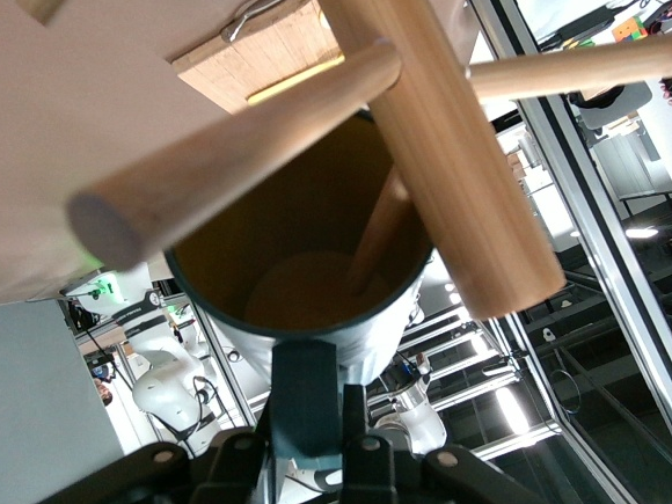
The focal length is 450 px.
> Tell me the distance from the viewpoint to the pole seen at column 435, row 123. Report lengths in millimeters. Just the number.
99
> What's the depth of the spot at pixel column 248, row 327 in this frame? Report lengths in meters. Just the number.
0.110
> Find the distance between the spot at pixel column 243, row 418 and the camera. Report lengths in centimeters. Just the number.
145.7
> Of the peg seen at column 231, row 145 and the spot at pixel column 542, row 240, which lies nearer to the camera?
peg seen at column 231, row 145
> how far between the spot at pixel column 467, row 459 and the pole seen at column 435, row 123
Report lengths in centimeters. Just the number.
8.1
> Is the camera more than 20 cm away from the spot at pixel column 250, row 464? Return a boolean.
False
